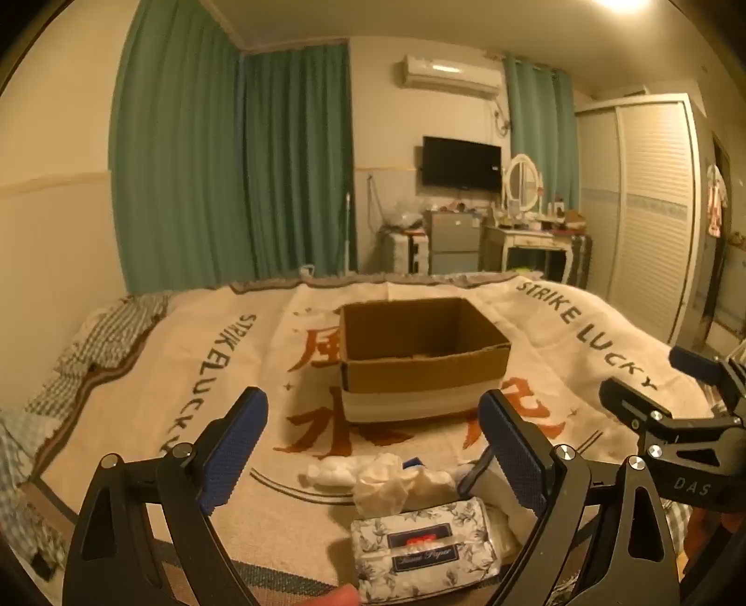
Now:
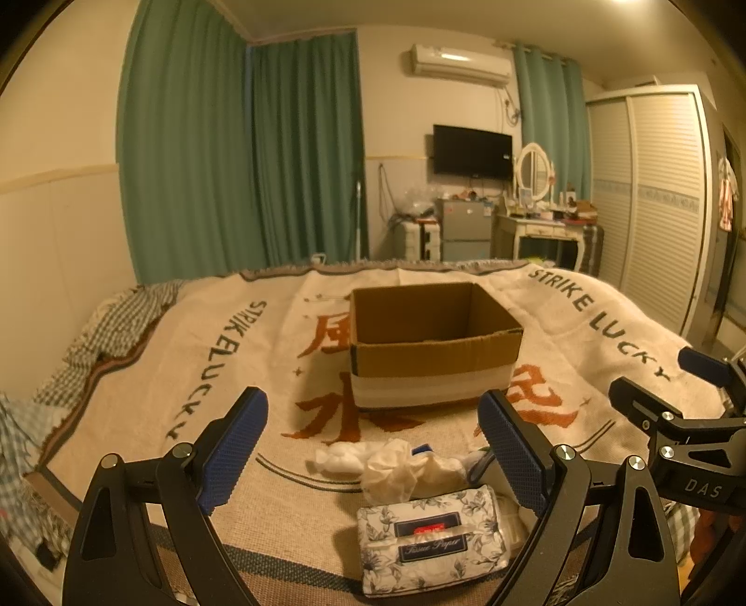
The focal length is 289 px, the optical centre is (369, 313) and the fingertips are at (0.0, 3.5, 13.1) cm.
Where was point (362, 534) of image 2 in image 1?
[355, 546]
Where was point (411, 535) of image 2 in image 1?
[404, 546]
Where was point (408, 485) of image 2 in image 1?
[399, 497]
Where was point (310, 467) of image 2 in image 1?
[302, 480]
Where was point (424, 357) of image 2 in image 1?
[413, 373]
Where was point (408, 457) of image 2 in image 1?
[398, 470]
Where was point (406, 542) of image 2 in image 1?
[399, 553]
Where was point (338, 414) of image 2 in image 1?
[329, 429]
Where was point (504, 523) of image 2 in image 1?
[494, 533]
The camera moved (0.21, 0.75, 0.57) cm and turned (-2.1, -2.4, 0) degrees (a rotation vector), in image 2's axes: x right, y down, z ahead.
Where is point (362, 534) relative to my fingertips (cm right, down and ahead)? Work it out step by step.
Match in image 1: (355, 546)
Lens distortion: too large to triangulate
Depth by eye ≈ 17.1 cm
Right of the camera ≈ -0.6 cm
Down from the camera ≈ 16.8 cm
Offset = (right, down, depth) - fingertips = (-0.6, 16.8, 17.1) - (0.0, 3.5, 13.1) = (-0.6, 13.3, 4.0) cm
If I closed now, would that point be between the fingertips? no
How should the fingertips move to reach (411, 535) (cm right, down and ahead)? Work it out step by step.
Match in image 1: (404, 546)
Lens distortion: too large to triangulate
Depth by eye ≈ 16.5 cm
Right of the camera ≈ 3.1 cm
Down from the camera ≈ 16.4 cm
Offset = (right, down, depth) - fingertips = (3.1, 16.4, 16.5) - (0.0, 3.5, 13.1) = (3.1, 12.9, 3.4) cm
If I closed now, would that point be between the fingertips? no
